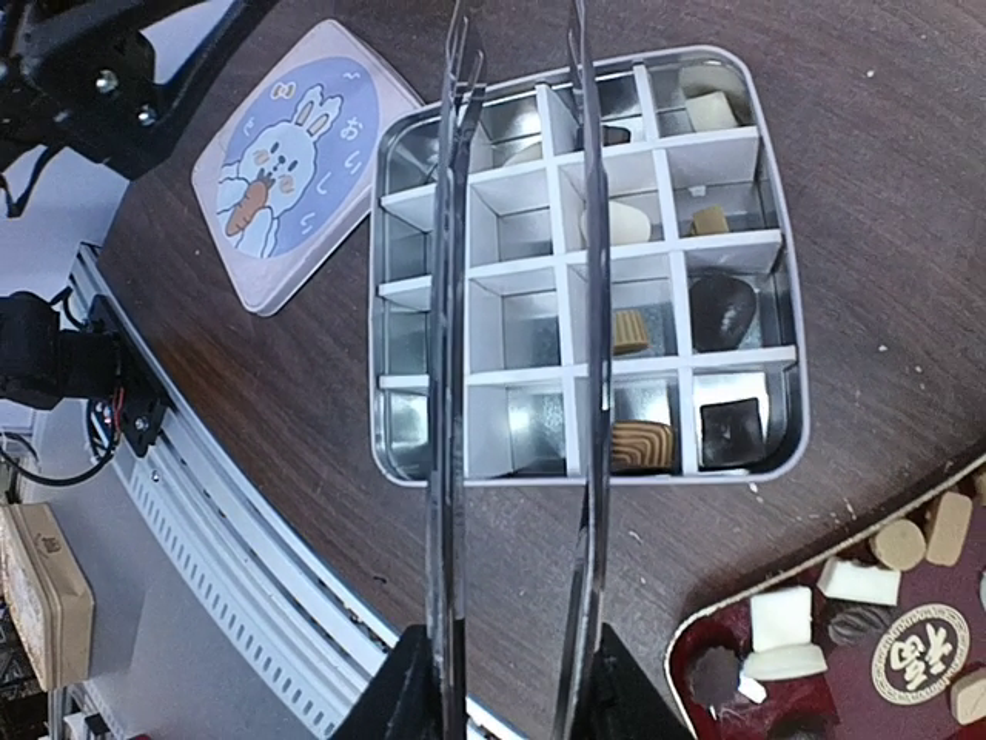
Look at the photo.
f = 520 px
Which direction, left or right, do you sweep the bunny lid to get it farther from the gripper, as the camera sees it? left
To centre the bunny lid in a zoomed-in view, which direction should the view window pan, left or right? left
